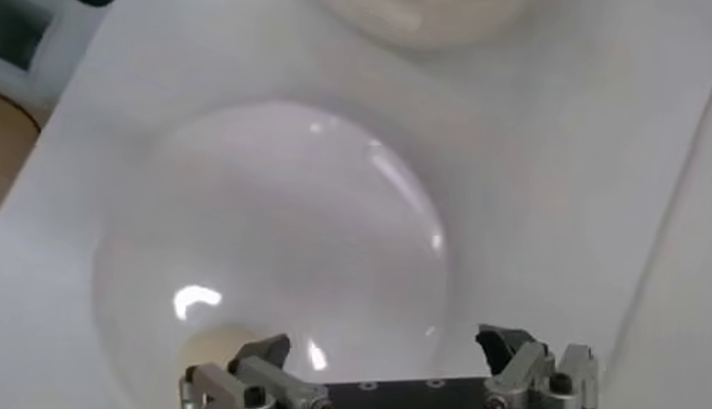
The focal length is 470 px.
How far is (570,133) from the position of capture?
19.77 inches

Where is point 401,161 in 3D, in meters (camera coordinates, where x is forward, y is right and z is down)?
(0.442, 0.043, -0.040)

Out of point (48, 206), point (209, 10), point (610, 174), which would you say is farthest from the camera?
point (610, 174)

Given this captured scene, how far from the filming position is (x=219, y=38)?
0.437 m

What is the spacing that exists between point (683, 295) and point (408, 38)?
0.415 meters

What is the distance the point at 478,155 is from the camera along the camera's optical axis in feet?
1.575

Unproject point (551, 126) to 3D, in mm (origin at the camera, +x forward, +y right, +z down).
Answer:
(499, 209, -83)

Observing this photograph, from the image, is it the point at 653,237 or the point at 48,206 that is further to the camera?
the point at 653,237

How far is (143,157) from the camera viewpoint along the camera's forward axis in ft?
1.349

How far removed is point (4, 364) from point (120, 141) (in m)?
0.210

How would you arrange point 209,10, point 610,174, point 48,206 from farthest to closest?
point 610,174
point 209,10
point 48,206

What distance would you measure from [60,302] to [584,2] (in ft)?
1.975

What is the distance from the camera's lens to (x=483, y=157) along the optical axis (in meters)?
0.481

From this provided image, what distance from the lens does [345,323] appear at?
43.5 cm

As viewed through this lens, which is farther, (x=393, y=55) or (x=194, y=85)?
(x=393, y=55)

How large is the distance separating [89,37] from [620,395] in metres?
1.028

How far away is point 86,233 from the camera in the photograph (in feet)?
1.314

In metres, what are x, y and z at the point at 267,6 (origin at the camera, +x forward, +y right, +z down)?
(0.448, -0.083, -0.185)

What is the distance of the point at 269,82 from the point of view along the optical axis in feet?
1.452

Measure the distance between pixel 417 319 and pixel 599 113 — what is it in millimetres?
303

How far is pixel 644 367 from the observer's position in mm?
495

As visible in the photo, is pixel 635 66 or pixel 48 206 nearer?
pixel 48 206

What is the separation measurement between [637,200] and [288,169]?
0.384 metres
